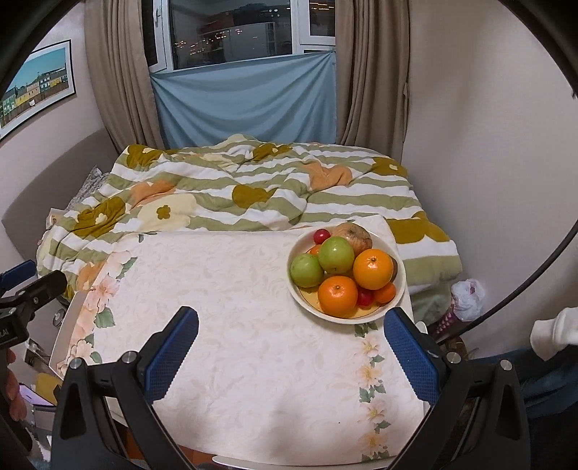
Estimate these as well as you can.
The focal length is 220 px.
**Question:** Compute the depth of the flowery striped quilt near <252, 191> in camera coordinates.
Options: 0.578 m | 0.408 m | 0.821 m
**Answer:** 0.821 m

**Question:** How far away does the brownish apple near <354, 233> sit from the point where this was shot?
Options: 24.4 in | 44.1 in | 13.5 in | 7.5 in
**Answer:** 13.5 in

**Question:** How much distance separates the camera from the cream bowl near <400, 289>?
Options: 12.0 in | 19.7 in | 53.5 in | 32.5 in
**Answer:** 12.0 in

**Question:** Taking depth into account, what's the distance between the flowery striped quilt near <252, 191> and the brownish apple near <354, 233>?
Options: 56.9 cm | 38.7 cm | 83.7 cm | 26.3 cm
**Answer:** 56.9 cm

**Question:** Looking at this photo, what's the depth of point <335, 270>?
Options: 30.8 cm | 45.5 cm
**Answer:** 30.8 cm

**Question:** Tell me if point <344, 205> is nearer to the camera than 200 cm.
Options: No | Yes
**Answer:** Yes

